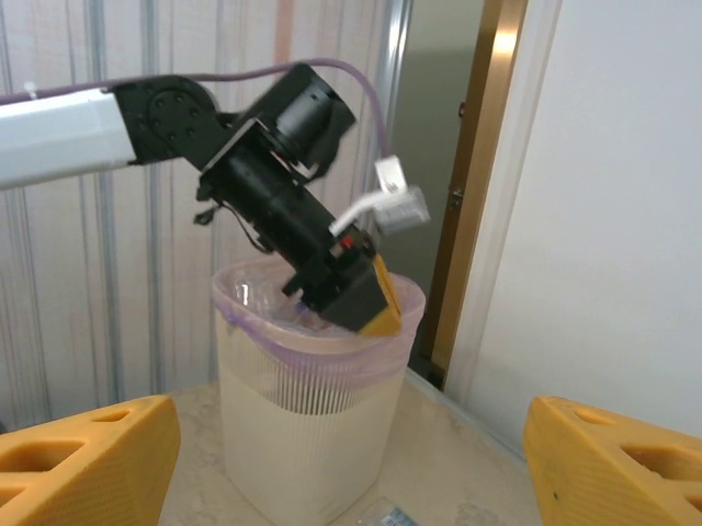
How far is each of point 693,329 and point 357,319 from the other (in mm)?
520

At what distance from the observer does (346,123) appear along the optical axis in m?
0.349

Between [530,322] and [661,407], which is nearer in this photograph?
[661,407]

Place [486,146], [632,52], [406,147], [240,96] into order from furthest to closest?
[406,147] → [486,146] → [240,96] → [632,52]

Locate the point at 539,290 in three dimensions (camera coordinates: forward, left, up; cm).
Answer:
(77.4, -34.3, -5.5)

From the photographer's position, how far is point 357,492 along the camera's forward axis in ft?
1.957

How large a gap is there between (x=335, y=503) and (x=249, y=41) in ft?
2.445

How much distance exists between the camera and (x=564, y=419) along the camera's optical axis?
0.078m

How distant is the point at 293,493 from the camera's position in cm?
54.0

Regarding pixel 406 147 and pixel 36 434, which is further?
pixel 406 147

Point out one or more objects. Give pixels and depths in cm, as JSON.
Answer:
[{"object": "pink liner", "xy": [275, 341], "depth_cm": 46.7}]

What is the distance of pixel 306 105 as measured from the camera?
1.101 ft

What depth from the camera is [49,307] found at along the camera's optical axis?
2.324ft

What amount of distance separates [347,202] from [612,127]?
0.528m

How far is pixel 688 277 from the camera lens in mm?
583

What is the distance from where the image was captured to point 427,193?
267.3 centimetres

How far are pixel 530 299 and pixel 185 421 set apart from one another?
64.6 cm

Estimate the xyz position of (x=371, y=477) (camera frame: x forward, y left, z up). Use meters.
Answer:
(0.620, -0.033, -0.313)
